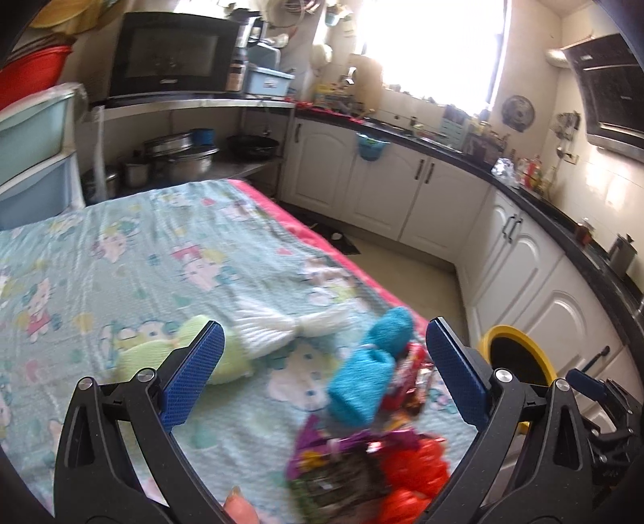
Estimate the distance between the camera and the purple wrapper @ (322, 448). -> 157 mm
What's the camera depth reading for the spot at pixel (528, 301)? -> 621 mm
Please verify whether the lens is less than 500 mm from the spot at pixel (220, 91). -> No
Guess how far the spot at pixel (331, 178) is from the lens. -> 1489 mm
How much farther off is the spot at pixel (417, 248) than the spot at pixel (219, 69)? -> 994 mm
What's the z-distance of the spot at pixel (145, 205) from the camera? -> 416 mm
